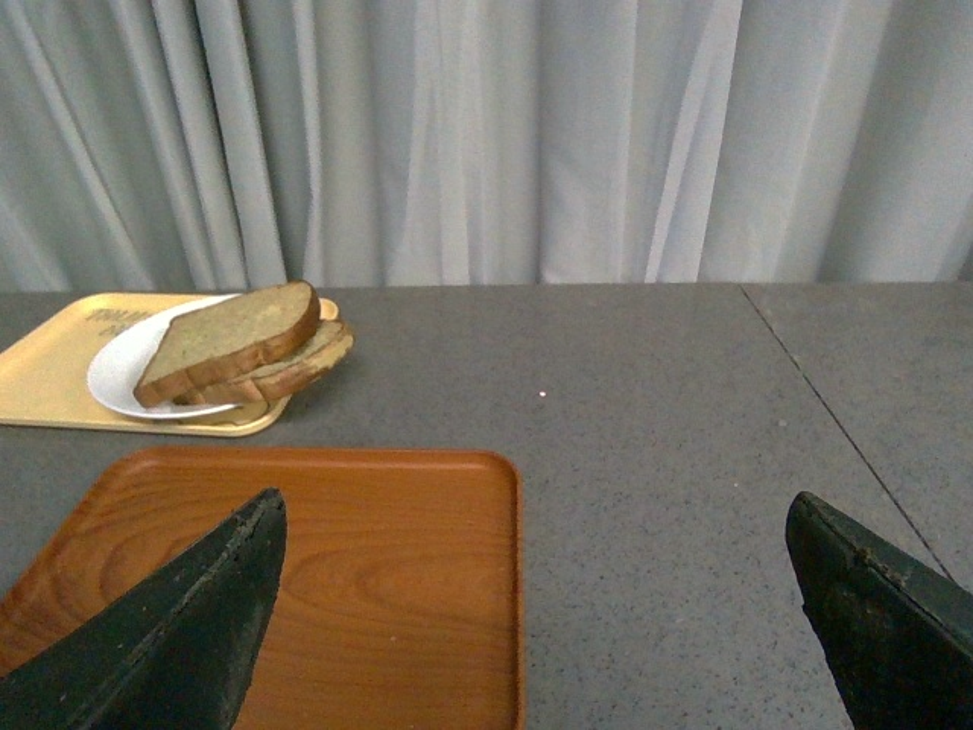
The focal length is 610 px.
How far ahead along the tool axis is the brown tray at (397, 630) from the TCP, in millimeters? 147 millimeters
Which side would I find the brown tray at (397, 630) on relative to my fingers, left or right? Left
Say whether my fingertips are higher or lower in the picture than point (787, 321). Lower
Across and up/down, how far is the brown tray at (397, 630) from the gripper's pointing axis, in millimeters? Left by 59 millimeters; down by 228 millimeters
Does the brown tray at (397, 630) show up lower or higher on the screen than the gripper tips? Lower
